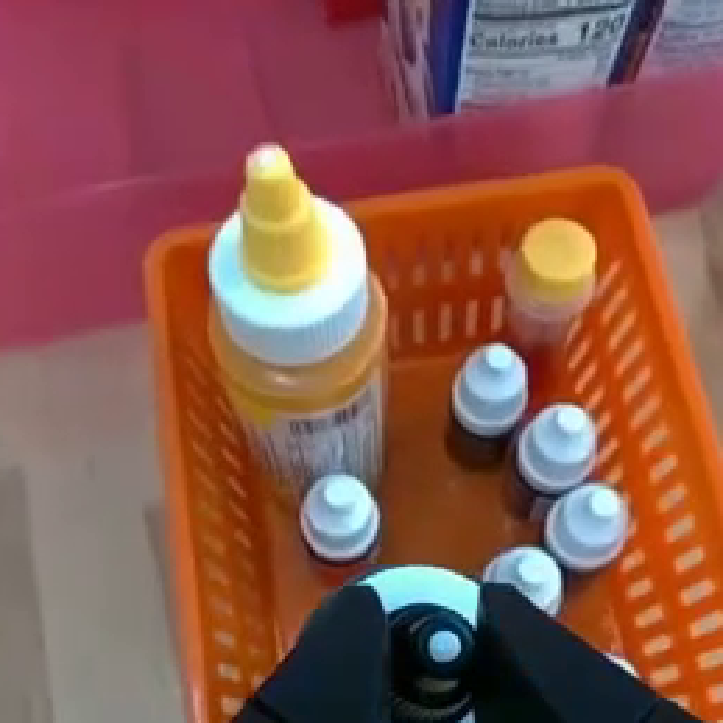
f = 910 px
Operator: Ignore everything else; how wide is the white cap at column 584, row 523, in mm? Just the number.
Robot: 17
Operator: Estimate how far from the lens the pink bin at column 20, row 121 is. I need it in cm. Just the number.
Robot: 28.5
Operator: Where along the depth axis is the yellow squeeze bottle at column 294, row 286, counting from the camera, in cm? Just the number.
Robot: 15.0
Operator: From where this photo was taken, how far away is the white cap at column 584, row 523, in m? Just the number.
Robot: 0.191
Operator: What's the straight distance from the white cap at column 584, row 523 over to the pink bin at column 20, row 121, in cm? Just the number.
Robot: 21.8
